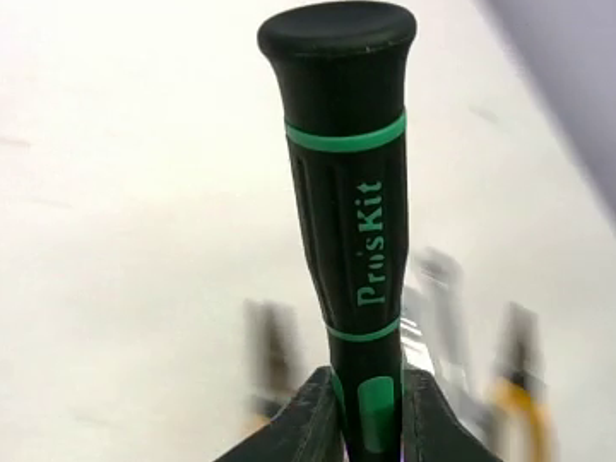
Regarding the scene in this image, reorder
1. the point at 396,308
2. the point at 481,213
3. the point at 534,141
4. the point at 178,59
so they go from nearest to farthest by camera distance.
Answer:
the point at 396,308 < the point at 178,59 < the point at 481,213 < the point at 534,141

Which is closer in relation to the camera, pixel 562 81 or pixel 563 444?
pixel 563 444

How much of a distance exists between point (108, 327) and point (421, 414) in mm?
320

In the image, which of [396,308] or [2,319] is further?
[2,319]

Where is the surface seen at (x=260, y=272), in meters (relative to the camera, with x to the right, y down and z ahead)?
(-0.030, 0.029, 0.453)

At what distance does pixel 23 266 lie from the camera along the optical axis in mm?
395

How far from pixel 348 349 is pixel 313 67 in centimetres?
5.3

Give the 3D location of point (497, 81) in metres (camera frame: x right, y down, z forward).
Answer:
(0.187, -0.147, 0.659)

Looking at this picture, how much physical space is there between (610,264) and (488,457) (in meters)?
0.586

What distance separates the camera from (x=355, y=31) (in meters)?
0.089

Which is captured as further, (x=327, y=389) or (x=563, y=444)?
(x=563, y=444)

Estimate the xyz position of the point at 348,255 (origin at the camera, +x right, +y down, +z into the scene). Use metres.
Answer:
(0.007, 0.004, 0.107)

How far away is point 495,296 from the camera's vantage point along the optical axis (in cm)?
53.0

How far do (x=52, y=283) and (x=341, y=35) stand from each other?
0.346 meters

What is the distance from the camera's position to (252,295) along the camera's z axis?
443 millimetres

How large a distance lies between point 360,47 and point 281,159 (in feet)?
1.371

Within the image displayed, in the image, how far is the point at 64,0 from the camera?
0.490 m

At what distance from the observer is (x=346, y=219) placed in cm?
10.3

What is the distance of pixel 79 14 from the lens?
0.490 metres

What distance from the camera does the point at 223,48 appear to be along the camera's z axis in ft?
1.736

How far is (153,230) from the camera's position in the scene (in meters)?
0.437

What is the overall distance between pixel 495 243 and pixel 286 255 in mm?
195

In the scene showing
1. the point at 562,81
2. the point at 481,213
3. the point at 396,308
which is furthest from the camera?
the point at 562,81
